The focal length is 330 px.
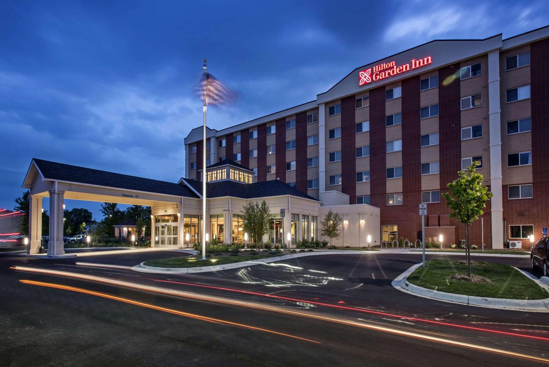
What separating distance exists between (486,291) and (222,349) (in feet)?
29.7

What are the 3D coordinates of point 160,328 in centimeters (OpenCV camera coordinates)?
(-239, 302, 695)

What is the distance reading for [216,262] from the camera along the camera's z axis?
18.7 m

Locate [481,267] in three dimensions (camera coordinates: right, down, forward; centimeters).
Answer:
(990, 401, 1585)

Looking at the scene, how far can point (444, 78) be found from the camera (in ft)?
117

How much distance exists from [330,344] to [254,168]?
154ft

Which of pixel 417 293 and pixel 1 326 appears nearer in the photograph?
pixel 1 326

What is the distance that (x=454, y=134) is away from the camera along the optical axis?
113ft

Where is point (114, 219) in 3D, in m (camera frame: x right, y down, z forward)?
(-25.64, 5.71, 53.16)

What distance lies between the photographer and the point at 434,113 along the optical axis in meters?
36.1

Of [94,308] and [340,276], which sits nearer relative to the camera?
[94,308]

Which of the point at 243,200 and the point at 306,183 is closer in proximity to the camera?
the point at 243,200

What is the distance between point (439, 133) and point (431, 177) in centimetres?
480

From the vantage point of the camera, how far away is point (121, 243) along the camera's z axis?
41125mm

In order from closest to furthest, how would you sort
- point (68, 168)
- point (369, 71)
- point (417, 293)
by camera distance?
point (417, 293) → point (68, 168) → point (369, 71)

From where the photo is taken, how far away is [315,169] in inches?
1783

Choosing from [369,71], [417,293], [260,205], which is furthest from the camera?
[369,71]

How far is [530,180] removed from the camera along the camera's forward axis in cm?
3048

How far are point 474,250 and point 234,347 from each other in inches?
1196

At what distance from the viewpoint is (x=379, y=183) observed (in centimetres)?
3891

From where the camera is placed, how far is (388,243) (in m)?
36.8

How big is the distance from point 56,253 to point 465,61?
137 ft

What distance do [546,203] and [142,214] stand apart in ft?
183
